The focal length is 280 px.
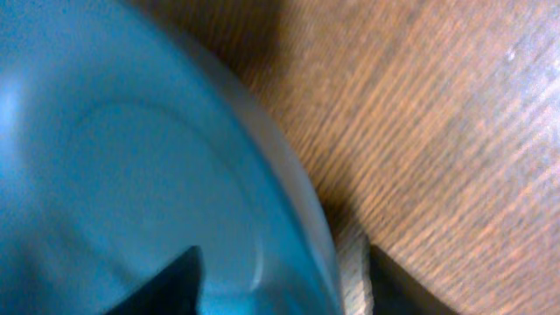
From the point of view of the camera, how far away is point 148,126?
0.105m

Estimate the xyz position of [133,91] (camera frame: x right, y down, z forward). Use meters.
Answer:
(-0.051, -0.023, 0.101)

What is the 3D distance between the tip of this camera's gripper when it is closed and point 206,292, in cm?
4.7

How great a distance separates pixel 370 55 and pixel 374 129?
0.021 m

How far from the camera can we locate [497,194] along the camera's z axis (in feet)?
0.253

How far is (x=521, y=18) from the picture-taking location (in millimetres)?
65

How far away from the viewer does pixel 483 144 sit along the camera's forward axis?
75mm

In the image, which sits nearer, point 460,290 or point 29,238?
point 460,290

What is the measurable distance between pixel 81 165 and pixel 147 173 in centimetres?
3.9

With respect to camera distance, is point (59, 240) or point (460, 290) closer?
point (460, 290)

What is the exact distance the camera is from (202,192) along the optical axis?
0.106 metres

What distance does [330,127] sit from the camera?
0.089 meters

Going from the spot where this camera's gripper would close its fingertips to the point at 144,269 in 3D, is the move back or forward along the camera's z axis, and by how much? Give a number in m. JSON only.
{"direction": "forward", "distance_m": 0.040}

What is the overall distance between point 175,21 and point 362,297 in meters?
0.119

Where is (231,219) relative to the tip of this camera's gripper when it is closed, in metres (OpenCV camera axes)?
(-0.017, -0.012, 0.011)

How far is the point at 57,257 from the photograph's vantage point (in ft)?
0.499

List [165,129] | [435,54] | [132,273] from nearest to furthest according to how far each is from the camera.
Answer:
[435,54] → [165,129] → [132,273]

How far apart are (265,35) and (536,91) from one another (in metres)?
0.072

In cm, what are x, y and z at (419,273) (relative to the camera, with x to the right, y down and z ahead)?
(4.7, 3.9, 9.3)

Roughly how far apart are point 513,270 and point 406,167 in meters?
0.043

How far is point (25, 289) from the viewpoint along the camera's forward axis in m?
0.150

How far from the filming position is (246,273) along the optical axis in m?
0.111

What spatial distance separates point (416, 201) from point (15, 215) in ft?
0.628

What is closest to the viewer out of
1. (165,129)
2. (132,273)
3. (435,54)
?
(435,54)

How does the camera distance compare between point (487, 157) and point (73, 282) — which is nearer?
point (487, 157)

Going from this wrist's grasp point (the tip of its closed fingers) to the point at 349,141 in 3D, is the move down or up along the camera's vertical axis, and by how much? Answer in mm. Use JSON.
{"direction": "up", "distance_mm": 40}

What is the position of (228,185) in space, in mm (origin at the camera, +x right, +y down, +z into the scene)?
(-17, 10, 101)
